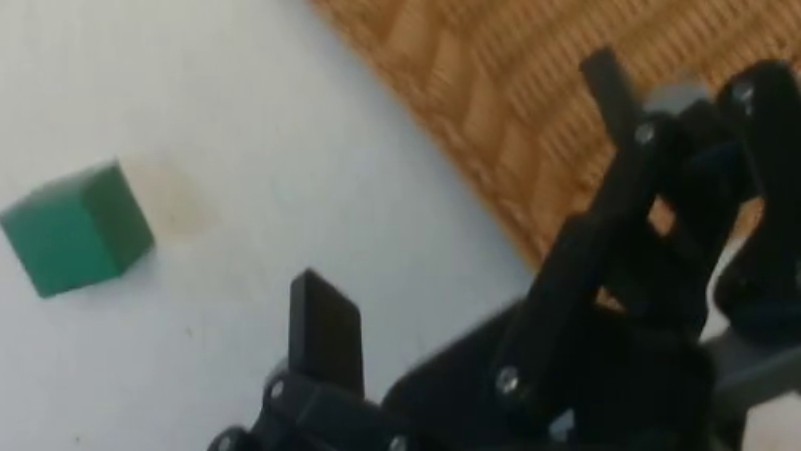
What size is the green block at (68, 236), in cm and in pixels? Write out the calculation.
Physical size ≈ 6.7 cm
Edges: (19, 260), (137, 204)
Size in pixels = √((137 - 19)² + (260 - 204)²) = 131 px
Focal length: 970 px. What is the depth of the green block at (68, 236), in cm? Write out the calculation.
Distance from the camera = focal length · physical size / size in pixels = 970 · 6.7 / 131 = 49.6 cm
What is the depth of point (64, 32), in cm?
48.8
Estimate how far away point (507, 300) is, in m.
0.51
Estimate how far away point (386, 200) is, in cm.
49.4
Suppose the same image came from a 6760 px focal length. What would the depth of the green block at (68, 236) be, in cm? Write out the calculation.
Distance from the camera = focal length · physical size / size in pixels = 6760 · 6.7 / 131 = 345.7 cm
